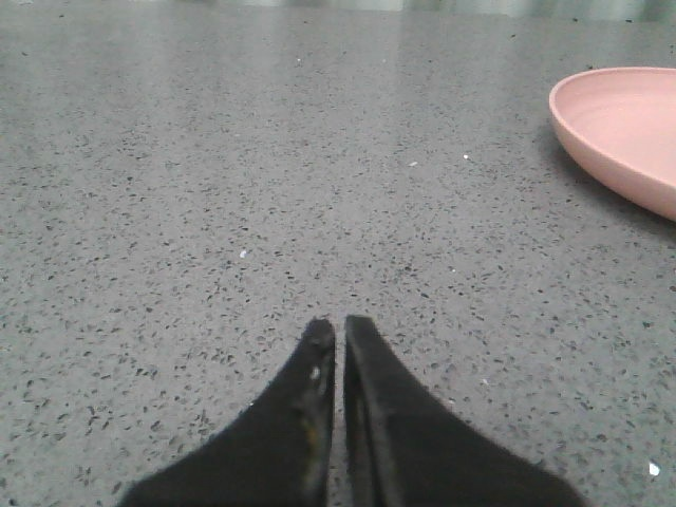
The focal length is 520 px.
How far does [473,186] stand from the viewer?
27.3 cm

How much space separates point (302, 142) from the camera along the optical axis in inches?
12.36

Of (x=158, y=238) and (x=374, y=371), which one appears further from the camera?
(x=158, y=238)

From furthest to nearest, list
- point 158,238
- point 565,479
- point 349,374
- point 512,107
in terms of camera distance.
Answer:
point 512,107, point 158,238, point 565,479, point 349,374

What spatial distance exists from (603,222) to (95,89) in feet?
1.119

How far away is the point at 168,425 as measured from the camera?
0.153m

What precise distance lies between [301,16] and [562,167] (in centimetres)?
39.6

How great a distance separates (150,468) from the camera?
0.142 metres

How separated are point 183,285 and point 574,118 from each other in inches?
9.86

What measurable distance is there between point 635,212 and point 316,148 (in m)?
0.170

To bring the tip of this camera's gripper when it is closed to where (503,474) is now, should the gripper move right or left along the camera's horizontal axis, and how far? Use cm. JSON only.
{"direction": "right", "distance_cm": 1.8}

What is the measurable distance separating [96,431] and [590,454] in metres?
0.141

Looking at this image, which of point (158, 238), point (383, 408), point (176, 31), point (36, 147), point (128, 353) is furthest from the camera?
point (176, 31)

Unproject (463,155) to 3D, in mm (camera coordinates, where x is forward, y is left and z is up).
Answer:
(304, -72, 45)

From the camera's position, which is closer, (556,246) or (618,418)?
(618,418)

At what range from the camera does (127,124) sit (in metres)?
0.329

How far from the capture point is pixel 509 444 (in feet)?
0.497

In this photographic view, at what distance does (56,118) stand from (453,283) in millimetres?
273

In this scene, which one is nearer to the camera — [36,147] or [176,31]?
[36,147]

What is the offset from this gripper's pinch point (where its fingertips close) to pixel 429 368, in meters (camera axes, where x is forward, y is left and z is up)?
(0.057, -0.030, -0.012)

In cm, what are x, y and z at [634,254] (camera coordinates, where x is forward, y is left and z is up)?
(22.7, -12.8, -0.9)

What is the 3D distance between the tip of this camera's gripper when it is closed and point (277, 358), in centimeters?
6.2

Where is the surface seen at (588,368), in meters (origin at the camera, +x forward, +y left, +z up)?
(0.175, -0.083, -0.045)

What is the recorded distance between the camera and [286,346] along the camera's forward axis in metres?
0.178

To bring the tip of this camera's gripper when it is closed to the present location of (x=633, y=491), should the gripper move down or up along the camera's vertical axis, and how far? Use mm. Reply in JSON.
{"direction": "down", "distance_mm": 36}

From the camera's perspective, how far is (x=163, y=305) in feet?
0.634

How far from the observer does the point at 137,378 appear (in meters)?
0.166
